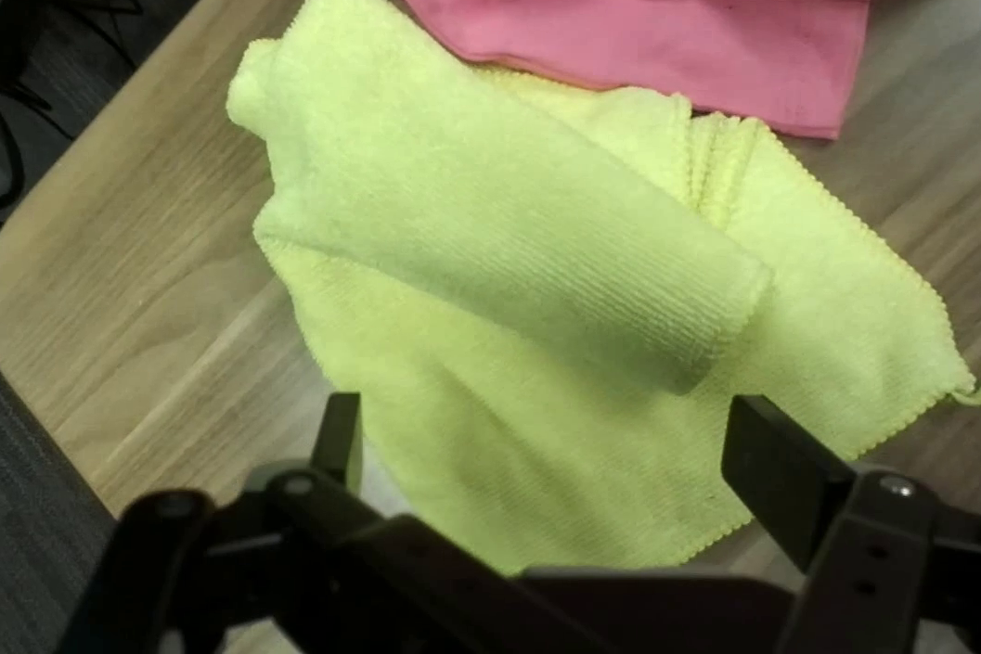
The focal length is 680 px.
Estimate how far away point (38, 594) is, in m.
1.068
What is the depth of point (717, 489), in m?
0.198
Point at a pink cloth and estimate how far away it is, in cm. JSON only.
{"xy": [664, 43], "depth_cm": 21.7}
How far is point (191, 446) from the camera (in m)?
0.245
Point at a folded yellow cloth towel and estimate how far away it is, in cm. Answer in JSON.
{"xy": [536, 264], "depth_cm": 18.1}
